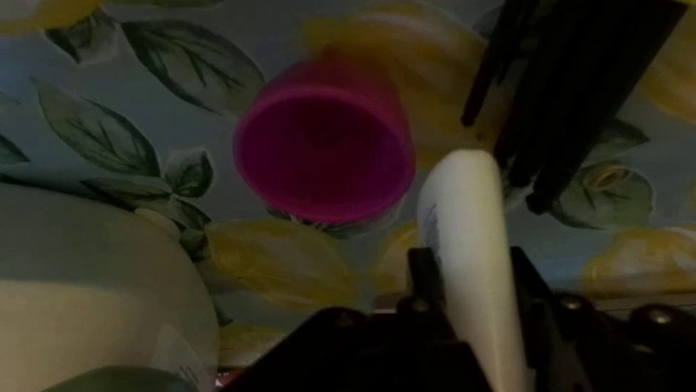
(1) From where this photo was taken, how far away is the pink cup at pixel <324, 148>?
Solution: 19.0 cm
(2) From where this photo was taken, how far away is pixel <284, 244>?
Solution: 26.5 cm
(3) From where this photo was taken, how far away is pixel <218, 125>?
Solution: 21.1 cm
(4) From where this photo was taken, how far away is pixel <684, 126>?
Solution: 18.9 cm
